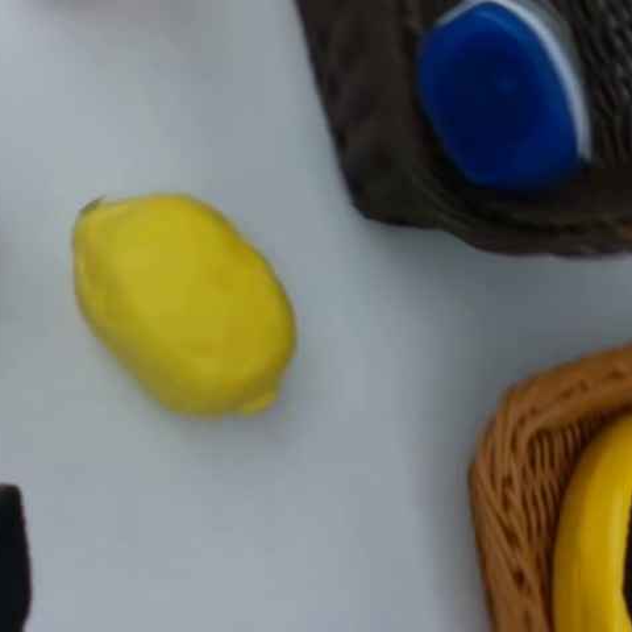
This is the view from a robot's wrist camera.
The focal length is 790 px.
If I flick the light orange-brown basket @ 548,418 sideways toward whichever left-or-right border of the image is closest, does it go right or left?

Right.

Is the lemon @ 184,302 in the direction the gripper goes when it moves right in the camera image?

No.

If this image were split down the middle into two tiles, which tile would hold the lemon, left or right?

Left.

